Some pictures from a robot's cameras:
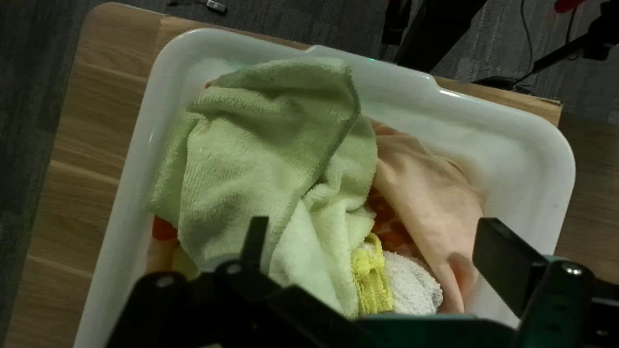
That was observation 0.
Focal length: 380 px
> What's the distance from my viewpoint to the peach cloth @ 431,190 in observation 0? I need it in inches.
approximately 10.4 inches
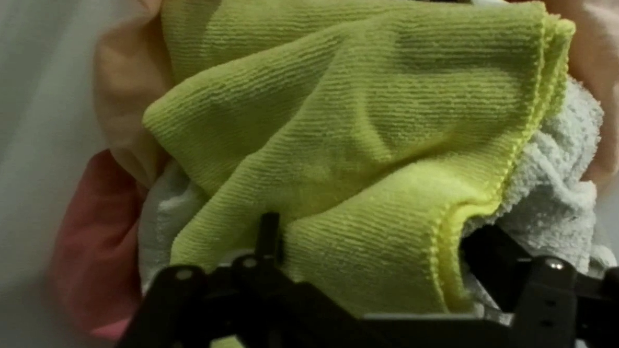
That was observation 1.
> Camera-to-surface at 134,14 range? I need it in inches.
approximately 6.4 inches
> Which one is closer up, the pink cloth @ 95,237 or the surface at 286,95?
the surface at 286,95
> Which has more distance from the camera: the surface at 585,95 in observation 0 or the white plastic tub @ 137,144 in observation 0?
the surface at 585,95 in observation 0
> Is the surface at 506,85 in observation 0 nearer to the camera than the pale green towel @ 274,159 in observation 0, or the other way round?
the pale green towel @ 274,159 in observation 0
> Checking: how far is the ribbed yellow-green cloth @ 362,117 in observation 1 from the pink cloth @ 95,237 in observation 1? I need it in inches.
approximately 5.7 inches
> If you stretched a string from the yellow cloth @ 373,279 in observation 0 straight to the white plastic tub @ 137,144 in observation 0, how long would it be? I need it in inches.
approximately 6.7 inches
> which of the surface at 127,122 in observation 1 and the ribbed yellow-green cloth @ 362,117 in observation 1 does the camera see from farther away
the surface at 127,122 in observation 1
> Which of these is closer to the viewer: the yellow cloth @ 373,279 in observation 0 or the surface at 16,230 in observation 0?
the yellow cloth @ 373,279 in observation 0
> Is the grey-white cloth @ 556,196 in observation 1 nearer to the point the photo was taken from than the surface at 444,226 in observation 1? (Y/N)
N
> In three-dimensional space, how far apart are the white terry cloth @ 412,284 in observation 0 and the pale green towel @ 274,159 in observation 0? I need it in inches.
approximately 4.8 inches
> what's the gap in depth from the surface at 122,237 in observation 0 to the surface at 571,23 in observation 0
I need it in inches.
approximately 41.0 inches
